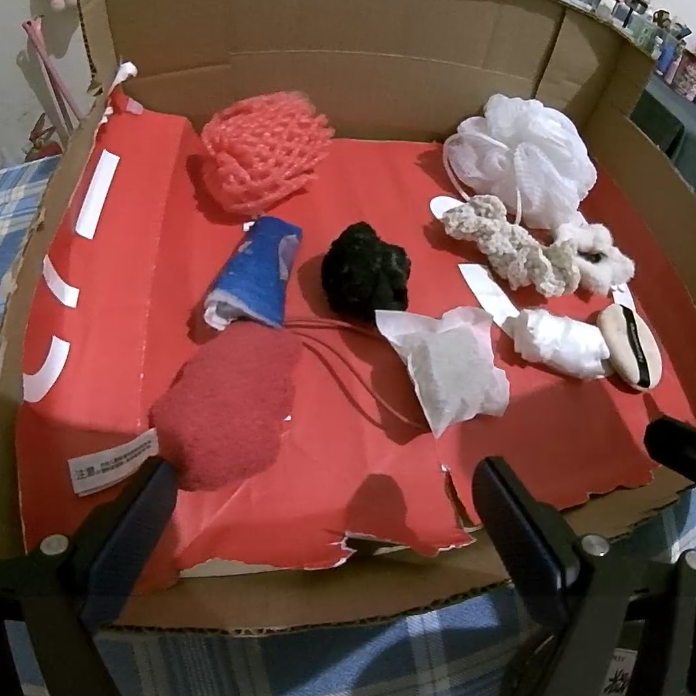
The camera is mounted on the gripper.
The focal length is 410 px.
1. need width of the black fluffy ball
4.2 centimeters
2. Distance from camera: which is greater, the cream knitted scrunchie or the blue cloth seen at column 260, row 274?
the cream knitted scrunchie
3. what's the real distance the white sachet seen at column 449, row 371 to the cream knitted scrunchie seen at column 506, row 244
9.0 centimeters
4. which one is more distant the white sachet or the cardboard box
the cardboard box
5. Roughly how far is the cardboard box seen at column 376, row 41 from the black fluffy ball seen at column 366, row 268 in the actual scene?
15.7 centimeters
6. Estimate depth: the white rolled cloth seen at column 563, row 344.
16.9 centimeters
